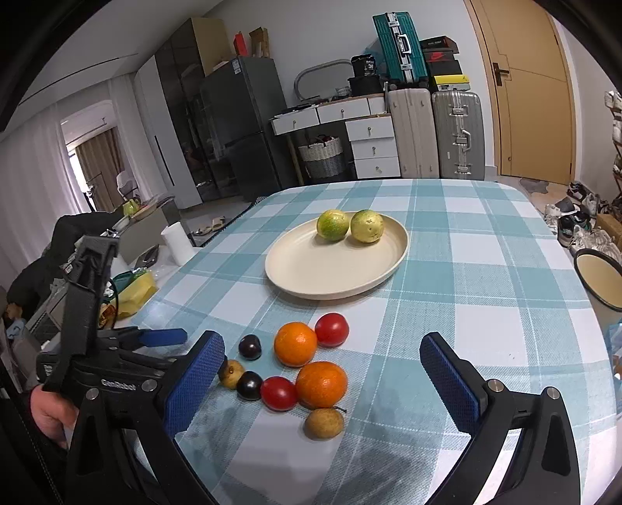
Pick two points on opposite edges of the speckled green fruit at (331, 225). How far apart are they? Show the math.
Real span ≈ 4.7 cm
Endpoints: (327, 239), (337, 209)
Span in the image = √((337 − 327)² + (239 − 209)²) = 32 px
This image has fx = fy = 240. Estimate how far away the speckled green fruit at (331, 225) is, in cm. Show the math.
Depth = focal length × real span ÷ span in the image = 240 × 4.7 ÷ 32 = 35.2 cm
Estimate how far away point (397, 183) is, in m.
0.537
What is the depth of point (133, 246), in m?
0.955
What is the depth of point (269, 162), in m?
1.904
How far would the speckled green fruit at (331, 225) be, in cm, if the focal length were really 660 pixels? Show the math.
Depth = focal length × real span ÷ span in the image = 660 × 4.7 ÷ 32 = 96.9 cm
